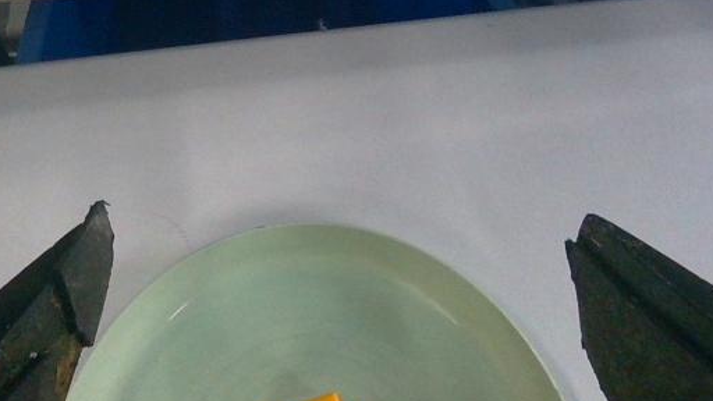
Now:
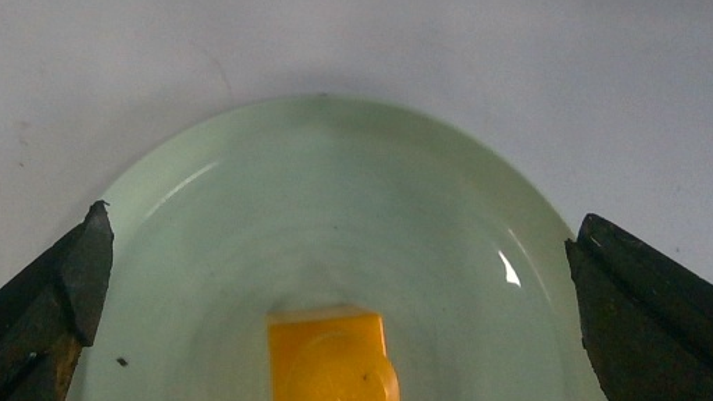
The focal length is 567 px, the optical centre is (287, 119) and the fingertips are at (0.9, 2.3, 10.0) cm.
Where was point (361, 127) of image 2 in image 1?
[302, 248]
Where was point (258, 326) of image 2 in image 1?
out of view
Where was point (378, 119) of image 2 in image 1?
[314, 238]
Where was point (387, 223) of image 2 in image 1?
[341, 325]
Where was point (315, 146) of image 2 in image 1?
[267, 272]
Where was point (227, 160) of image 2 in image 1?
[194, 300]
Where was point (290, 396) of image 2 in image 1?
out of view
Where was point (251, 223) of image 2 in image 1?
[224, 350]
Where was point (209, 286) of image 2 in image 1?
out of view
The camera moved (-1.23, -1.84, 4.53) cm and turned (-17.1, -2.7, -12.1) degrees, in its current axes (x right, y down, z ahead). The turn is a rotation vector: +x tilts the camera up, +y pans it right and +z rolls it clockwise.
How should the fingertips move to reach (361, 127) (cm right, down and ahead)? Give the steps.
Match in image 1: (302, 248)
Lens distortion: small
Corrected for the turn = (302, 248) rotated by (17.1, 2.7, 12.1) degrees = (319, 81)
Shift in y = 81 - 127 = -46 px
Pixels from centre = 81 - 119 = -38 px
Depth = (focal length * move down - pixels from centre * move ahead) / shift = (567 * (-1.84) - (-38) * 4.53) / (-46) = (-1043.28 - (-172.14)) / (-46) = -871.14 / (-46) = 18.9 cm
Right of the camera = (x - centre x) * depth / focal length = (361 - 287) * 18.9 / 567 = 2.5 cm
Down from the camera = (y - centre y) * depth / focal length = (127 - 119) * 18.9 / 567 = 0.3 cm
Offset = (right, down, depth) - fingertips = (2.5, 0.3, 18.9) - (0.9, 2.3, 10.0) = (1.6, -2.0, 8.9) cm
Would closing now pinch that exact spot? no
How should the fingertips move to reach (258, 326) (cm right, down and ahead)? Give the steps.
Match in image 1: out of view, so can't triangulate
Estimated depth ≈ 17.6 cm
Right of the camera = (x - centre x) * depth / focal length = (258 - 287) * 17.6 / 567 = -0.9 cm
Down from the camera = (y - centre y) * depth / focal length = (326 - 119) * 17.6 / 567 = 6.4 cm
Offset = (right, down, depth) - fingertips = (-0.9, 6.4, 17.6) - (0.9, 2.3, 10.0) = (-1.8, 4.1, 7.6) cm
Would closing now pinch that exact spot? no
